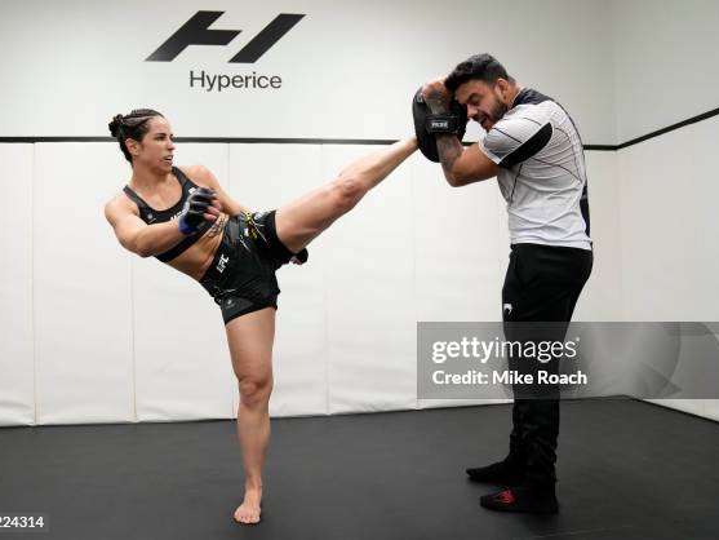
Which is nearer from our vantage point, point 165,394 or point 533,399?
point 533,399

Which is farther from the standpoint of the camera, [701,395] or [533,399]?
[701,395]

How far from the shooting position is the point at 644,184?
381cm

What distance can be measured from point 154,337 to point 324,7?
244 centimetres

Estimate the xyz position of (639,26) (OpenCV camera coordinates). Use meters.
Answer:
(1.89, -1.65, 3.84)

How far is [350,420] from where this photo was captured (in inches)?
138

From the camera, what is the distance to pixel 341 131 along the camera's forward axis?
3727 millimetres

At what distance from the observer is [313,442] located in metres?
3.05

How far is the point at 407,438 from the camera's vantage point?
10.1 ft

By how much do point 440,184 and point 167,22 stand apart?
208cm

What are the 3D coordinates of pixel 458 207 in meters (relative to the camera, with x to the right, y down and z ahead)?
(0.67, -0.42, 3.81)

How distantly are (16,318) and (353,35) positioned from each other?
283 centimetres

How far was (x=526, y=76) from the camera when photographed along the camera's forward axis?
3.97m

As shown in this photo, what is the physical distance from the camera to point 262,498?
7.47ft

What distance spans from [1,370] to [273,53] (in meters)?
2.65

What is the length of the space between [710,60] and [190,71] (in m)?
3.14

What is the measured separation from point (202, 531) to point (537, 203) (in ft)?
5.44

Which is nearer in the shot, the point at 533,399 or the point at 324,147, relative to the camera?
the point at 533,399

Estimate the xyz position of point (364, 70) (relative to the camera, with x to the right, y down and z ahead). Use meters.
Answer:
(0.03, -1.34, 3.78)

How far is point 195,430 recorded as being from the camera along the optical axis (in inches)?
130

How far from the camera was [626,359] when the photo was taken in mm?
3945
